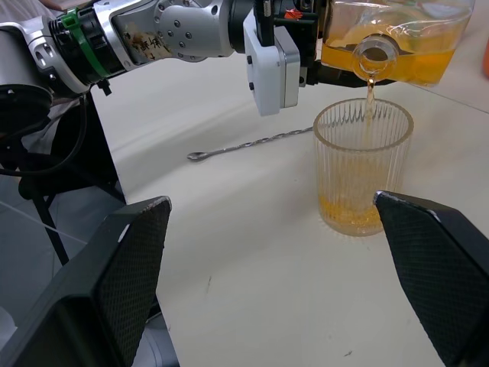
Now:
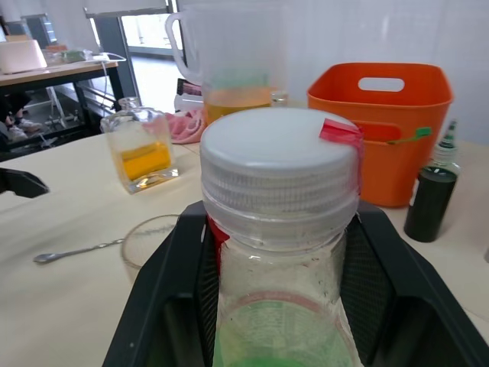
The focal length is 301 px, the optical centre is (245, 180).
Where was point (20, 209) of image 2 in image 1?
[159, 113]
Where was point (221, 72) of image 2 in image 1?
out of view
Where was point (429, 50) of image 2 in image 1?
out of view
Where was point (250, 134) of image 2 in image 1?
out of view
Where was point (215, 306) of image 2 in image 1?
on the gripper
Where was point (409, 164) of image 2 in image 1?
out of view
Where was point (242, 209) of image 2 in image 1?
out of view
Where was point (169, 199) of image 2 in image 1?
[306, 98]
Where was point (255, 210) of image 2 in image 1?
out of view
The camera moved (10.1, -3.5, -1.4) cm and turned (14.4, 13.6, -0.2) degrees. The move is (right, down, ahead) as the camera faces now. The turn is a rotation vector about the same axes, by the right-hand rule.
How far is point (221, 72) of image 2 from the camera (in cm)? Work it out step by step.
In image 1: out of view, so can't triangulate
Depth by eye ≈ 55.0 cm
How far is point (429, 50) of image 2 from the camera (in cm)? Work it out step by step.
In image 1: out of view, so can't triangulate
Depth by eye ≈ 69.2 cm
